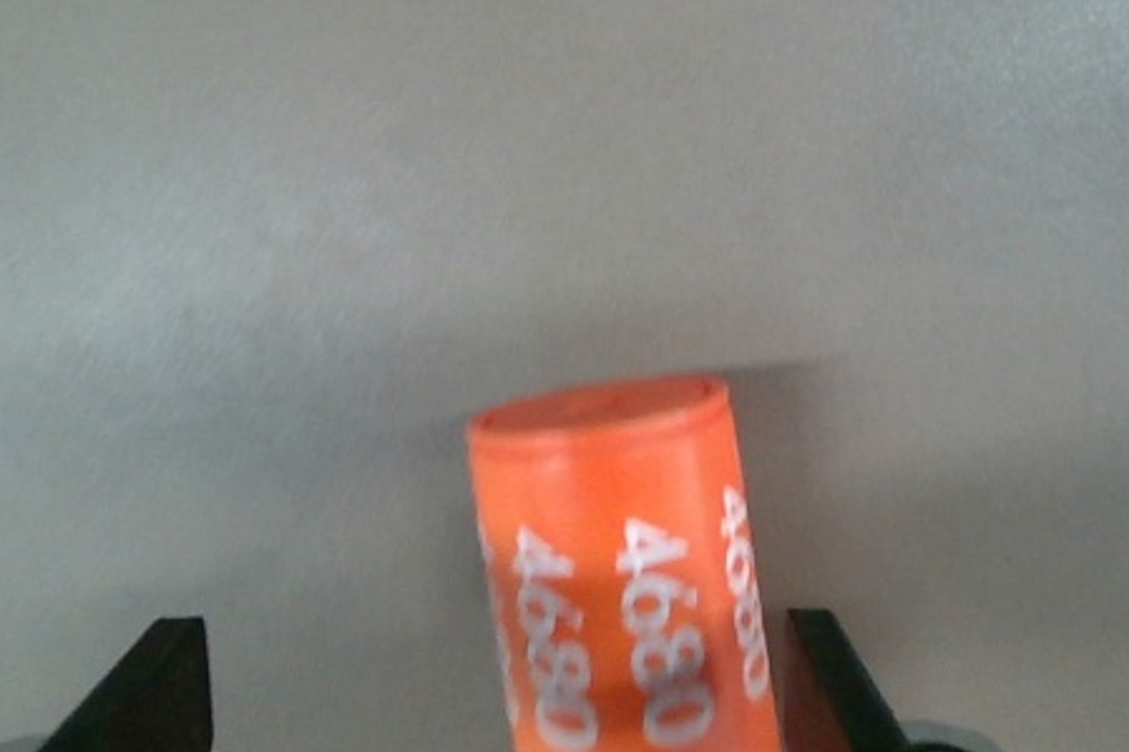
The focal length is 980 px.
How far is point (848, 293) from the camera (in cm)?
18.1
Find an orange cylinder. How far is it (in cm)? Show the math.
Pixel: (609, 484)
Opposite edges: (502, 648), (761, 611)
Span in the image = sqrt((761 - 502)^2 + (648 - 611)^2) = 262 px
Physical span: about 4.3 cm
Depth = focal length * physical span / span in the image = 980 * 4.3 / 262 = 16.1 cm
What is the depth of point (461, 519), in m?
0.197
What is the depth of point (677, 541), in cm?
15.3
